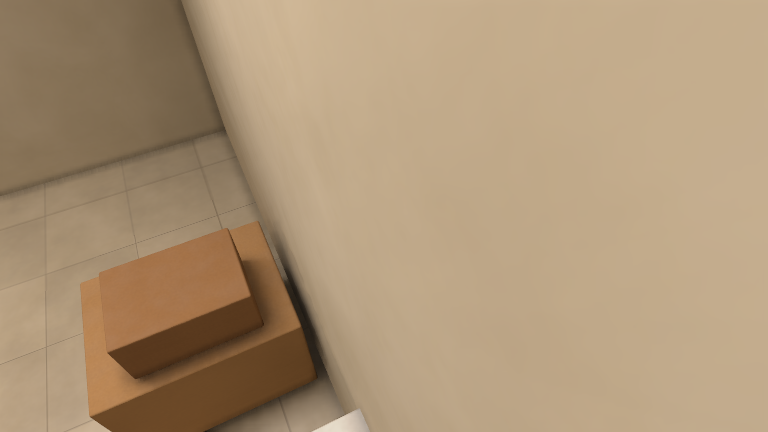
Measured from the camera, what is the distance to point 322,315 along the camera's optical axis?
859mm

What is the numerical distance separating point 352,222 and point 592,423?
0.231 metres

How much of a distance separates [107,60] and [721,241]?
6.713 feet

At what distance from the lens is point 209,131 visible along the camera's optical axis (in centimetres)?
211.3

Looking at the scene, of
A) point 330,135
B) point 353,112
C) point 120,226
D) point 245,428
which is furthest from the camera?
point 120,226

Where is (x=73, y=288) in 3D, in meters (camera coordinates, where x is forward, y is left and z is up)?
(1.601, 1.051, -0.245)

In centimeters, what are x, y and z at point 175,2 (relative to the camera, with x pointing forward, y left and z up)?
(169.7, 74.9, 76.6)

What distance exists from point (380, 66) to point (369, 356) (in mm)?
374

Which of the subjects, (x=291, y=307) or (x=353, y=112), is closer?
(x=353, y=112)

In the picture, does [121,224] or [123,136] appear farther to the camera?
[123,136]

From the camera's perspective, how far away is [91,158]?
1.956 m

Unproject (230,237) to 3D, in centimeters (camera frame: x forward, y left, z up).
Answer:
(114.3, 37.1, -5.2)

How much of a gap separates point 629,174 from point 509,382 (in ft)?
0.382

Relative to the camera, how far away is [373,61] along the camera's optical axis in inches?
7.80

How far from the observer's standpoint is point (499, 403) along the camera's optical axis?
0.202m

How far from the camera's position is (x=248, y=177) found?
5.535 feet

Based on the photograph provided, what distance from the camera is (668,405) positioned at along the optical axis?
0.107 metres

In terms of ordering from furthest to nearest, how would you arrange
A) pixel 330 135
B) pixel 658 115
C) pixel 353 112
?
pixel 330 135
pixel 353 112
pixel 658 115

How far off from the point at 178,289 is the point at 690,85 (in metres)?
1.109

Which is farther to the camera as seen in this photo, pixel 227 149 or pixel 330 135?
pixel 227 149

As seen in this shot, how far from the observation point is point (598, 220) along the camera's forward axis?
0.107 meters

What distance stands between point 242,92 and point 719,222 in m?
0.784

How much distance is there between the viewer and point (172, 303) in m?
1.024
